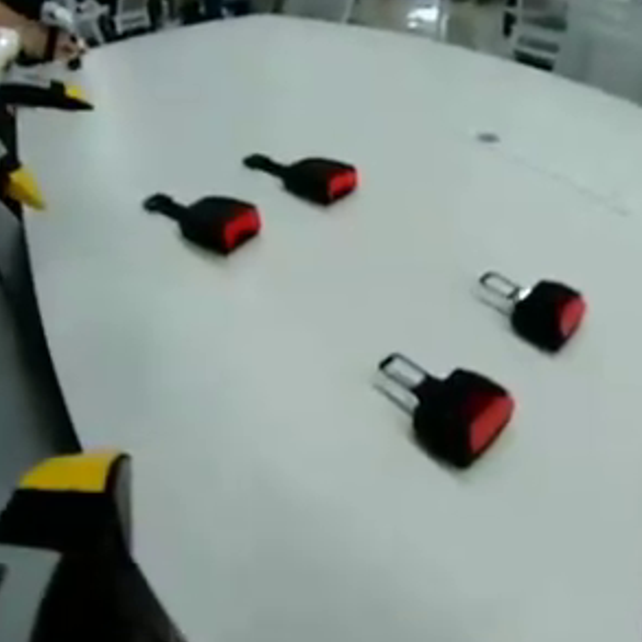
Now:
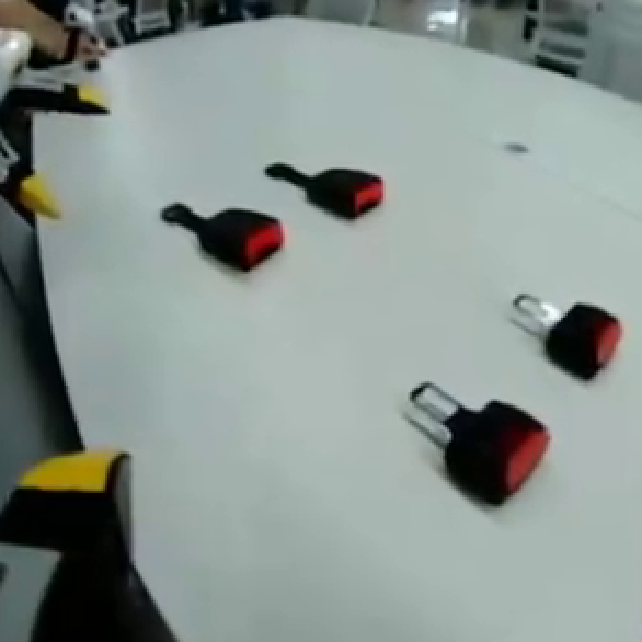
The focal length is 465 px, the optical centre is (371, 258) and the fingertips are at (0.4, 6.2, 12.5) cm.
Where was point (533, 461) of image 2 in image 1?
[498, 425]
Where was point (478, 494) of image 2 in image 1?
[445, 457]
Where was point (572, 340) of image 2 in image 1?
[537, 314]
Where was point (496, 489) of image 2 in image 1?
[461, 452]
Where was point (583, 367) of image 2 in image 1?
[549, 339]
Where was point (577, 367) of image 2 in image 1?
[543, 339]
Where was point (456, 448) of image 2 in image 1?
[423, 413]
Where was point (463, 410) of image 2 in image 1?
[430, 378]
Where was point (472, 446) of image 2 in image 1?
[438, 412]
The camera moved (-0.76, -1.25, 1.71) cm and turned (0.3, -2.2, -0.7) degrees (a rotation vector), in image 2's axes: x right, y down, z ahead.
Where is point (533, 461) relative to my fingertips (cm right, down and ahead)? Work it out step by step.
Match in image 1: (498, 425)
Lens distortion: too large to triangulate
Depth by eye ≈ 22.7 cm
Right of the camera ≈ 8.9 cm
Down from the camera ≈ 11.1 cm
Offset = (right, down, depth) - fingertips = (8.9, 11.1, 22.7) - (0.4, 6.2, 12.5) = (8.5, 4.9, 10.2) cm
Is that point where the fingertips would close? no
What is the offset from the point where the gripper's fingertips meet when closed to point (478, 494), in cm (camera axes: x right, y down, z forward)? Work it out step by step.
Match in image 1: (445, 457)
Lens distortion: too large to triangulate
Depth by eye ≈ 23.1 cm
Right of the camera ≈ 6.0 cm
Down from the camera ≈ 13.2 cm
Offset = (right, down, depth) - fingertips = (6.0, 13.2, 23.1) - (0.4, 6.2, 12.5) = (5.6, 7.0, 10.6) cm
Is that point where the fingertips would close? no
